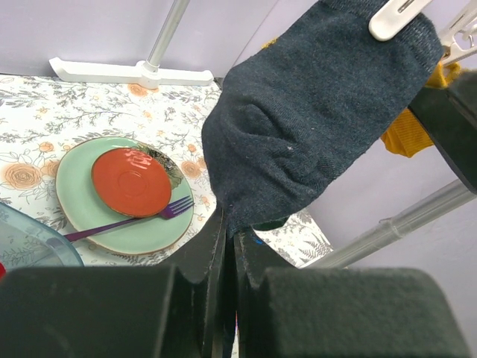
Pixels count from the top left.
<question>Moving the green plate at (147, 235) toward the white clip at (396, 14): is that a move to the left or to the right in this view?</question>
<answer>right</answer>
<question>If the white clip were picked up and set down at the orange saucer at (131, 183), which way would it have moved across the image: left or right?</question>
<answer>left</answer>
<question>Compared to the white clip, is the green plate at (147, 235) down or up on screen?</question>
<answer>down</answer>
